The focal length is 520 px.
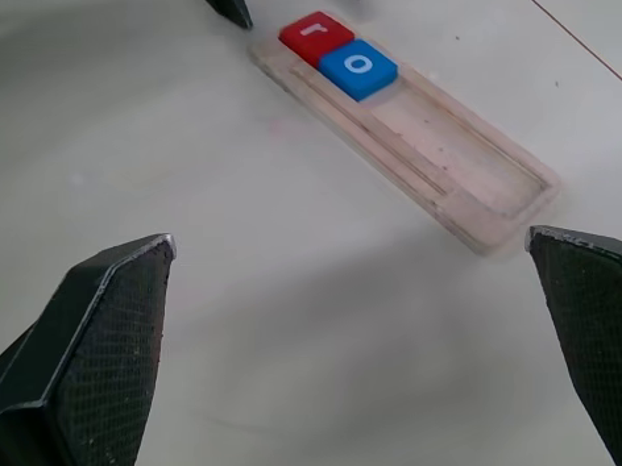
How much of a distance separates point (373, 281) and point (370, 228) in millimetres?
27

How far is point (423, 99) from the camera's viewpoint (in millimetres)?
271

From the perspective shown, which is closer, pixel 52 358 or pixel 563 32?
pixel 52 358

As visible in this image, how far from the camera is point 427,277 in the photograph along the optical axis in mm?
209

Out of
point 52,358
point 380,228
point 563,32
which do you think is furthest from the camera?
point 563,32

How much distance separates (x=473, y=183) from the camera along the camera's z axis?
0.786 feet

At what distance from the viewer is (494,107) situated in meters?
0.265

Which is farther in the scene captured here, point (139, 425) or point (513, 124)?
point (513, 124)

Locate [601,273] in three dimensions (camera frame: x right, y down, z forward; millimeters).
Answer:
(44, 6, 78)

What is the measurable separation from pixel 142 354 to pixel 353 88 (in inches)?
8.31

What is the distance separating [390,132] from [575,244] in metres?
0.178

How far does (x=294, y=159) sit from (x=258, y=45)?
85mm

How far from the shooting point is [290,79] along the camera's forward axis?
0.272m

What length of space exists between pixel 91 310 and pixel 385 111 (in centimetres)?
22.1

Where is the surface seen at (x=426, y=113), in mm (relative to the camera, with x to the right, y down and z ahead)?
(59, -61, 265)

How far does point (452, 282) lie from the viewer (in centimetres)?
20.7

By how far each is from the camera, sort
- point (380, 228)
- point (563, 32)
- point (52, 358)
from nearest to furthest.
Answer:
point (52, 358) < point (380, 228) < point (563, 32)

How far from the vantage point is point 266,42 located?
0.286 m

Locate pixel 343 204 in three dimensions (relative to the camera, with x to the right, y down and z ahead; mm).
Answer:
(14, -13, 230)

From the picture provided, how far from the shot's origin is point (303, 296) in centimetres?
20.0

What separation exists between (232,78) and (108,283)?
0.219 metres

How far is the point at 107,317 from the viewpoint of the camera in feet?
0.229

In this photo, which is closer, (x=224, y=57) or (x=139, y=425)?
(x=139, y=425)
